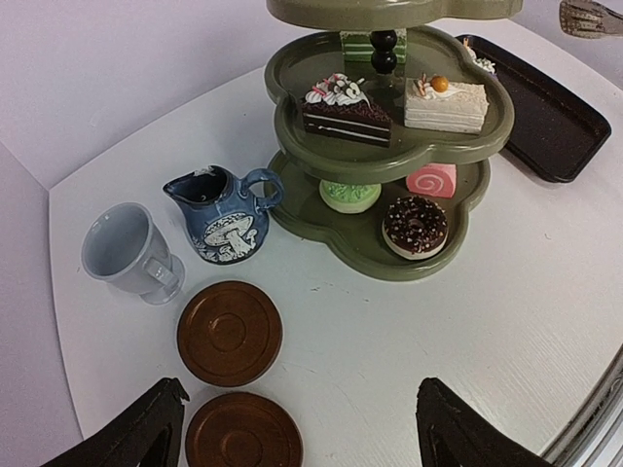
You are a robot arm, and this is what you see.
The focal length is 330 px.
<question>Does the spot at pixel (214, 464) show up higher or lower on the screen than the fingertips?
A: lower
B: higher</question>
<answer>A</answer>
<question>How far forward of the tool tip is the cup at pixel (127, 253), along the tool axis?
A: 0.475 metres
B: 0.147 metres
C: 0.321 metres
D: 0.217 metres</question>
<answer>D</answer>
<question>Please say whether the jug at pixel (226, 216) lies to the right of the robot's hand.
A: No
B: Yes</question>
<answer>A</answer>
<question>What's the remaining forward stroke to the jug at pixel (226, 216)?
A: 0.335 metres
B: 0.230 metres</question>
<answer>B</answer>
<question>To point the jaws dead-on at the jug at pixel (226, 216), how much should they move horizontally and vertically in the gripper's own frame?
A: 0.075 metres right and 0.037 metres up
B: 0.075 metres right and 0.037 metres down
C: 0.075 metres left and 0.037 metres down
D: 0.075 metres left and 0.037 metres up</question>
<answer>C</answer>
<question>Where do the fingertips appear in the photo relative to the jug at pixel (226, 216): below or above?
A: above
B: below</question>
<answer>B</answer>
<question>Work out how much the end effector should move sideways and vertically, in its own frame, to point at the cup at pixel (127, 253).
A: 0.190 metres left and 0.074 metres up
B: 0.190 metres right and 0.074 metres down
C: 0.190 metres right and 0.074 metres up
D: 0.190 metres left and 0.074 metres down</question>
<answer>D</answer>
